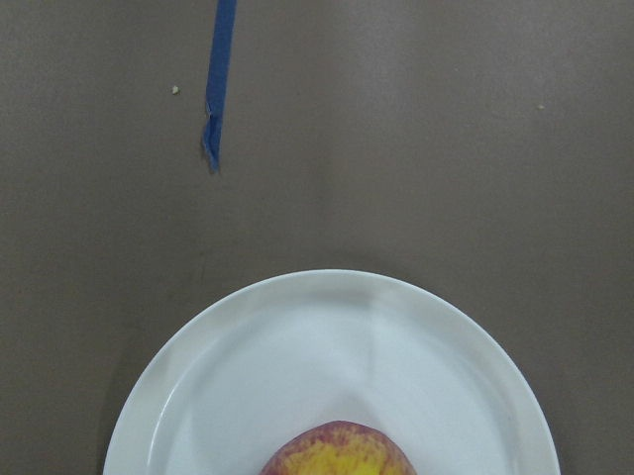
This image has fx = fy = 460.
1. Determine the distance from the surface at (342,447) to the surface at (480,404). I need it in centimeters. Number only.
7.5
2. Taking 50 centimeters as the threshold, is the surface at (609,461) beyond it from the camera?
no
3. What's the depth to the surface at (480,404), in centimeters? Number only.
20.1
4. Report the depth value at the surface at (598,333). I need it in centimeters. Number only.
21.3
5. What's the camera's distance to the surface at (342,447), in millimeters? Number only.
160
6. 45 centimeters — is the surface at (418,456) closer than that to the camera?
yes
